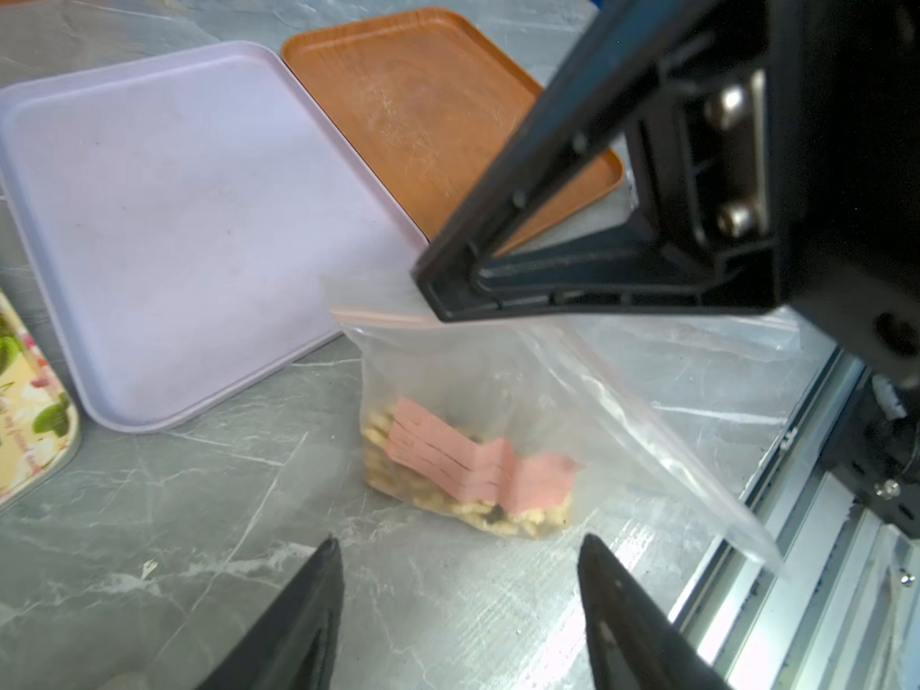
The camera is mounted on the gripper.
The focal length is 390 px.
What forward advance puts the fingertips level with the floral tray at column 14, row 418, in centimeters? 10.3 centimeters.
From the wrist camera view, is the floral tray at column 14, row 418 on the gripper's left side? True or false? True.
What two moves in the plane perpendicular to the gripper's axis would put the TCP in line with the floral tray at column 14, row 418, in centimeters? 24.1 centimeters to the left / 4.1 centimeters down.
